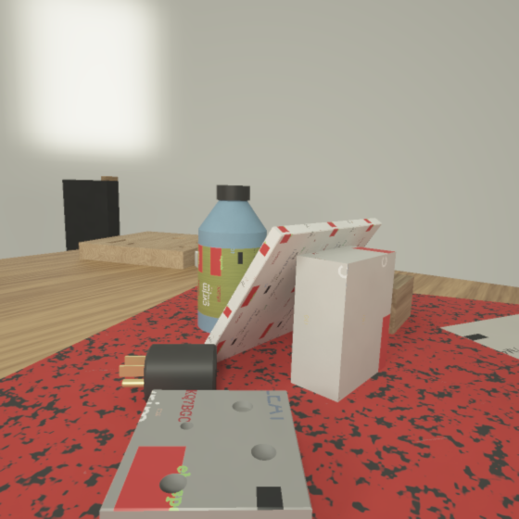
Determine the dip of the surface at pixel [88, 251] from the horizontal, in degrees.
approximately 90°
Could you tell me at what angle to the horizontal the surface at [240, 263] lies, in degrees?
approximately 90°
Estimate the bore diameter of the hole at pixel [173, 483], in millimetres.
approximately 10 mm
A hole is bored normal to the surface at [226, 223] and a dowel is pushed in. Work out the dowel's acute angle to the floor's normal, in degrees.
approximately 55°
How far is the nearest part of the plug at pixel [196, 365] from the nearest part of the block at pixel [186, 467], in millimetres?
approximately 19 mm
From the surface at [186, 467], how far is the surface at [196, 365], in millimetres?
approximately 80 mm
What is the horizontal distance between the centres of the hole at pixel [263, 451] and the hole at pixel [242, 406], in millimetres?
approximately 34 mm
